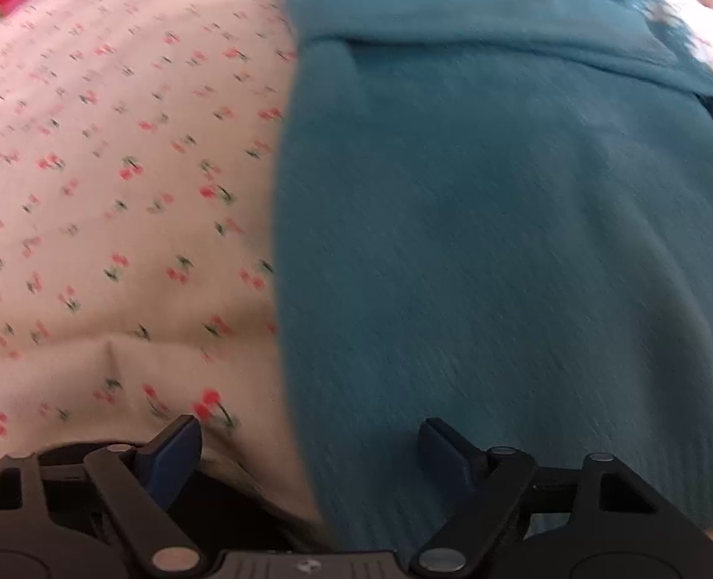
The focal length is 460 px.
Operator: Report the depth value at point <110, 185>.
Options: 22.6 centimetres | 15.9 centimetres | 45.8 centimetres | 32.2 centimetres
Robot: 22.6 centimetres
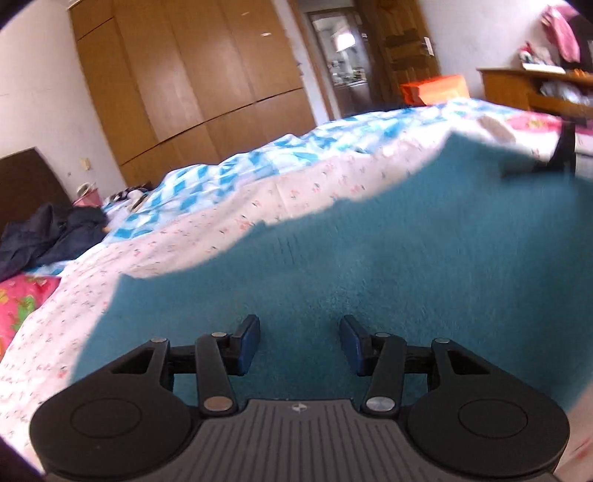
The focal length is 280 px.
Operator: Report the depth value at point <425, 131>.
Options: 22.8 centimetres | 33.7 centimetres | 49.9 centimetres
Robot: 49.9 centimetres
